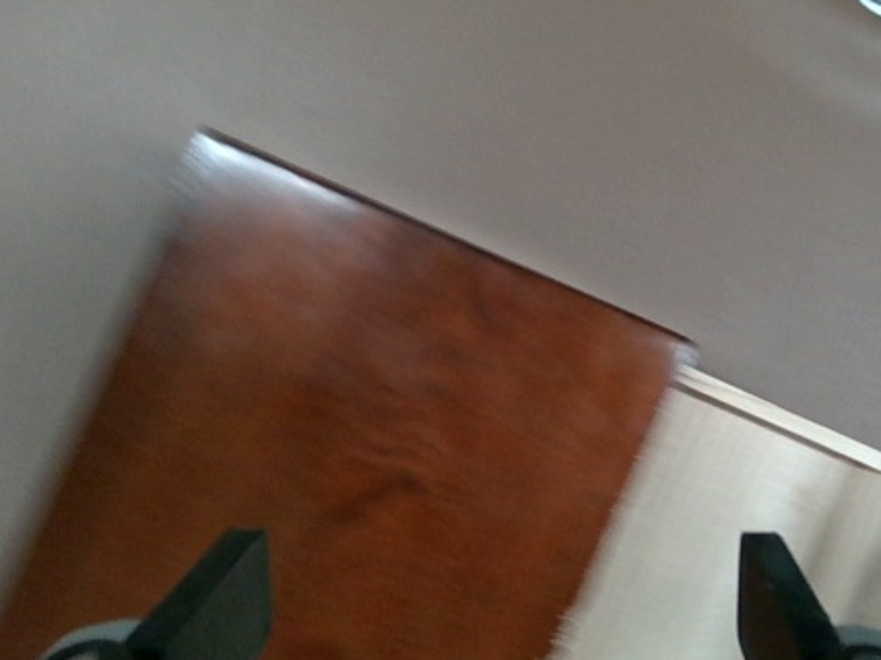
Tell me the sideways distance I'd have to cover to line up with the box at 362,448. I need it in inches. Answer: 3.2 to the left
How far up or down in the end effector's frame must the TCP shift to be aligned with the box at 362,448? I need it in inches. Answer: 1.6 down
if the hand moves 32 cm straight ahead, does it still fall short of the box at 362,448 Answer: no
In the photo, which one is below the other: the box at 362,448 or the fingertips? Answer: the fingertips
